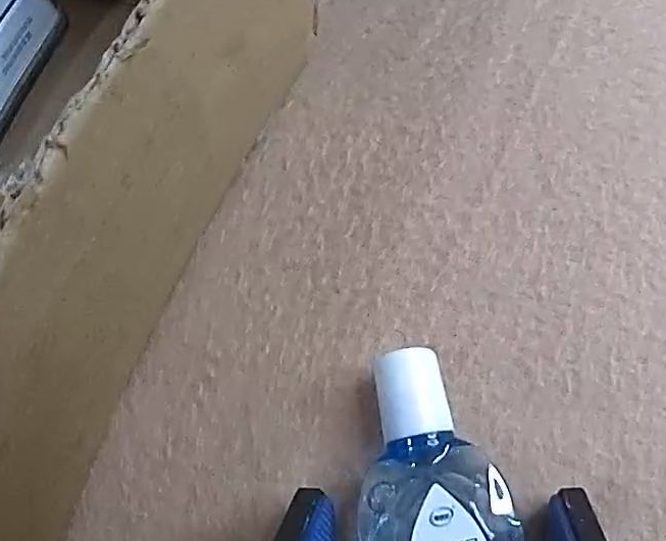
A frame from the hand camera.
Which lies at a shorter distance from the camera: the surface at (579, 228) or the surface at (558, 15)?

the surface at (579, 228)

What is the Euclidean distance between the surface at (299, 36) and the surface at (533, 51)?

2.3 inches

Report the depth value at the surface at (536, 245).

5.3 inches

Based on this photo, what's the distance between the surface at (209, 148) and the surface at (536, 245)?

2.9 inches

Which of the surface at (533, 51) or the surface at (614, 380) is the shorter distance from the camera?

the surface at (614, 380)

